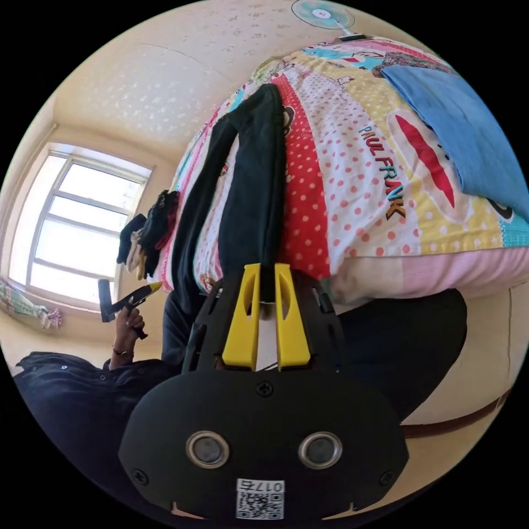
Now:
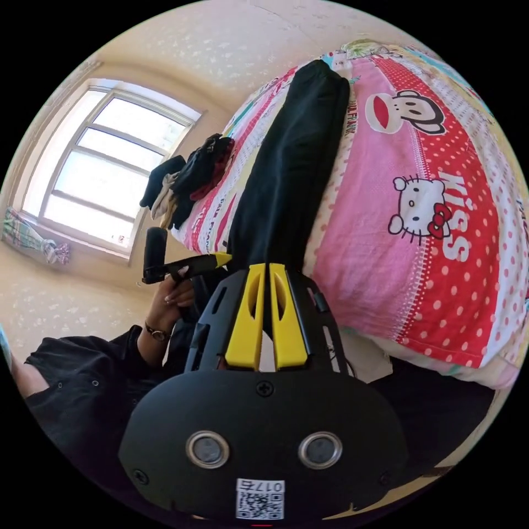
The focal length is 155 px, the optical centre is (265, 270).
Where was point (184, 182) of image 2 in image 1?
[148, 236]
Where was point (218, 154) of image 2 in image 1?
[168, 207]
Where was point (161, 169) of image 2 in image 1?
[129, 228]
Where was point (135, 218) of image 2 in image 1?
[113, 276]
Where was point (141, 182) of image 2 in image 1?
[111, 242]
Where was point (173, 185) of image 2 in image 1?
[139, 240]
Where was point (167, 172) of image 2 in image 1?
[132, 230]
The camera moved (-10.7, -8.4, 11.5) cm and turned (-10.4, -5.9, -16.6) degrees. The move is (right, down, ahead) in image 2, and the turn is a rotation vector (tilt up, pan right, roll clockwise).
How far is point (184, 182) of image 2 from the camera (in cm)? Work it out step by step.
In image 1: (148, 236)
Lens distortion: too large to triangulate
Estimated depth ≈ 55.1 cm
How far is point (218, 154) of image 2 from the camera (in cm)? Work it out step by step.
In image 1: (168, 207)
Lens distortion: too large to triangulate
Estimated depth ≈ 53.3 cm
